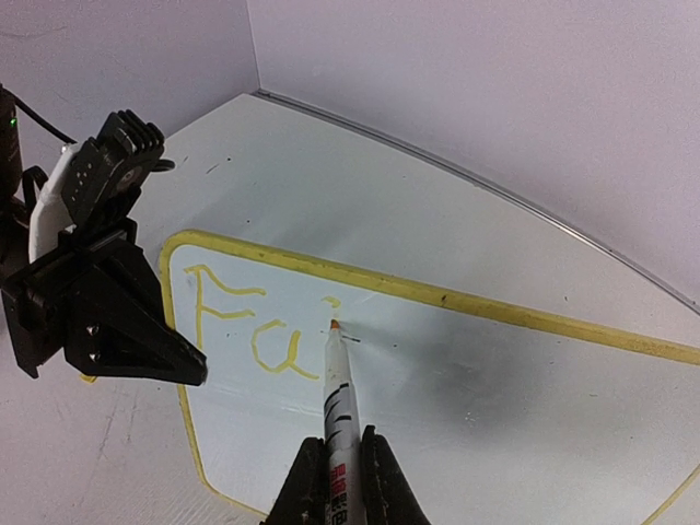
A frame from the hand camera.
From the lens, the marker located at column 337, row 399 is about 11cm away.
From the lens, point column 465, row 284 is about 38cm away.
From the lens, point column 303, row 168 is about 51cm away.
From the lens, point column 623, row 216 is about 39cm away.
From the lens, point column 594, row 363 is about 12cm away.
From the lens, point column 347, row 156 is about 53cm away.
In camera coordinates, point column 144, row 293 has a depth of 18cm.
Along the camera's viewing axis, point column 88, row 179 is 14cm out.
